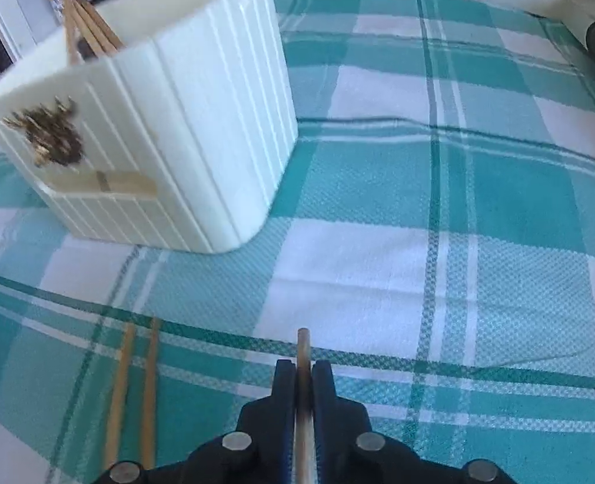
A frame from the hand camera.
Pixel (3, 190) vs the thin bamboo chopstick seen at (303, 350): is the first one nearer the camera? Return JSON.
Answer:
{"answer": false}
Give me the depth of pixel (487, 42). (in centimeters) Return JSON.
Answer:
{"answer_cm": 32.5}
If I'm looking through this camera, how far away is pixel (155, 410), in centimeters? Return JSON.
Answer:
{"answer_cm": 15.0}
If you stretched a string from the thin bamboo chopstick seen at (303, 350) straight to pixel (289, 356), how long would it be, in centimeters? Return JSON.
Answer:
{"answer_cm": 3.2}
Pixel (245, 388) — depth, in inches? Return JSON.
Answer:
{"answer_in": 6.0}
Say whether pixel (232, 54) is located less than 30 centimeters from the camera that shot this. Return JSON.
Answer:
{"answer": true}
